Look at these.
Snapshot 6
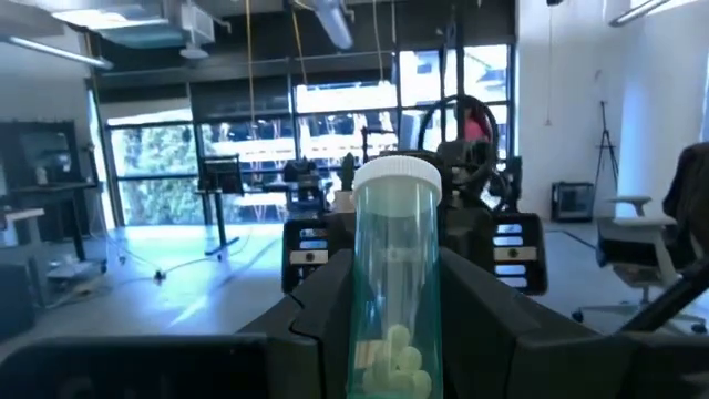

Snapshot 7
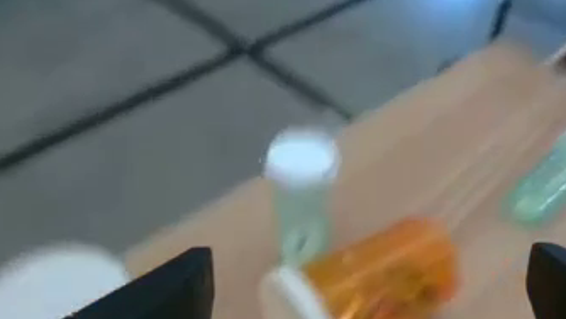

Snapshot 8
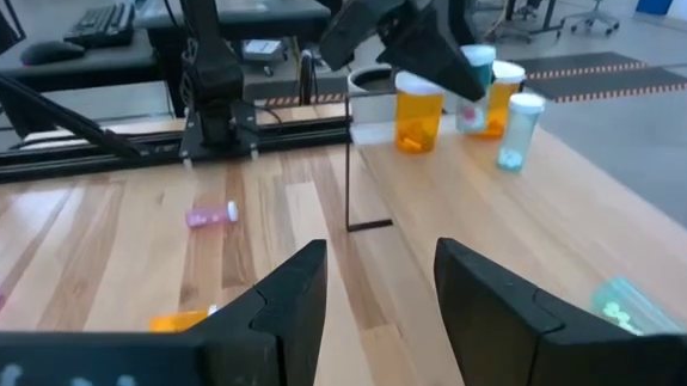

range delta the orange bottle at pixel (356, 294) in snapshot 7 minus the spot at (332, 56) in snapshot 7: -191 centimeters
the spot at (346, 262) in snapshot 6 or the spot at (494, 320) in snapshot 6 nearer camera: The spot at (494, 320) in snapshot 6
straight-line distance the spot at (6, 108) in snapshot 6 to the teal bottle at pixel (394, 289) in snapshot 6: 488 centimeters
